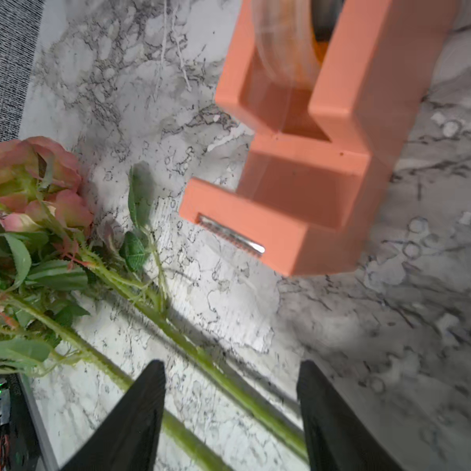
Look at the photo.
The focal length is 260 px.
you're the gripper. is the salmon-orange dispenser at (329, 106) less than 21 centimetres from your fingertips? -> Yes
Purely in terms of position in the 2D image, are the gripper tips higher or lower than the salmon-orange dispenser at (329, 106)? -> Lower
